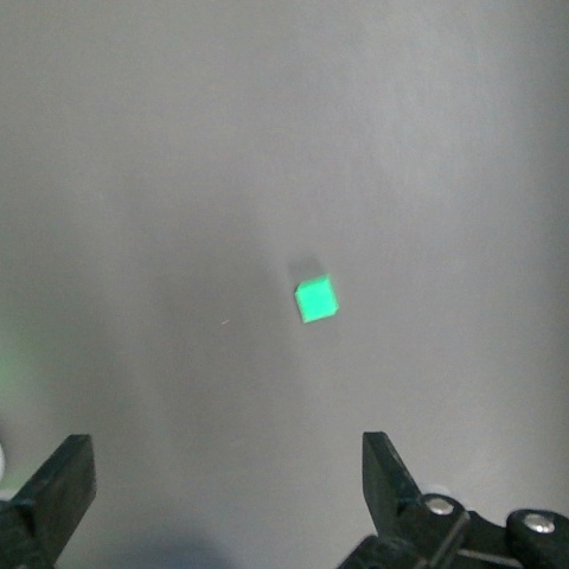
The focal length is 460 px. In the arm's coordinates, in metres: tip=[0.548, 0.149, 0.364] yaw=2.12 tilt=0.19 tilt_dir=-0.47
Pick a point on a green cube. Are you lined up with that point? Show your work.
Green cube: pixel (317, 299)
Going straight down, the gripper lands at: (299, 287)
Gap right in the picture ≈ 0.019 m
Gap up in the picture ≈ -0.011 m
Picture right, in the arm's axes = (cos(yaw), sin(yaw)) = (cos(2.12), sin(2.12)) = (-0.522, 0.853)
Picture up, in the arm's axes = (-sin(yaw), cos(yaw)) = (-0.853, -0.522)
Move = gap right · picture right + gap up · picture up = 0.019 · (-0.522, 0.853) + (-0.011) · (-0.853, -0.522) = (-0.001, 0.022) m
Target = tip + move = (0.548, 0.149) + (-0.001, 0.022) = (0.547, 0.171) m
Distance to move = √((-0.001)² + 0.022²) = 0.022 m
Lined up (within 0.02 m)? 0.022 ≥ 0.02, so no
